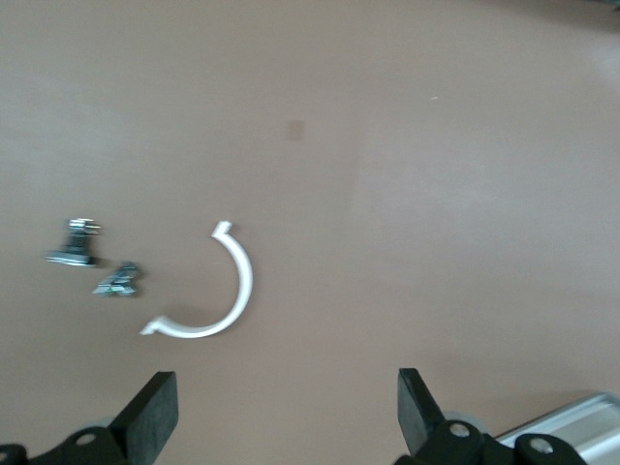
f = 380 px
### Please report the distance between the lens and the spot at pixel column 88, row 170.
53.4 cm

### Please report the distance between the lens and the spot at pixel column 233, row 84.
54.2 cm

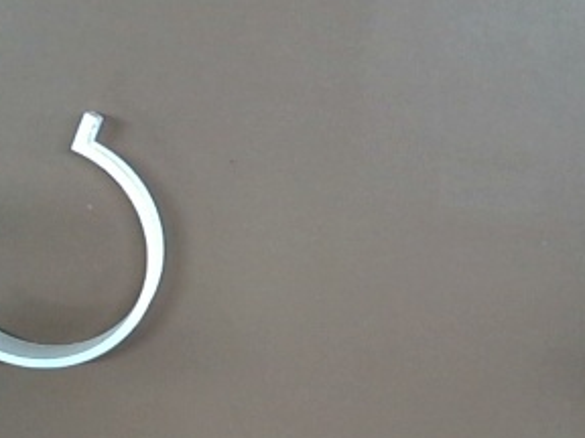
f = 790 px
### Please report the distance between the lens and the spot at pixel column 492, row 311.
54.8 cm

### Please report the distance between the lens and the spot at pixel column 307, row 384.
55.5 cm

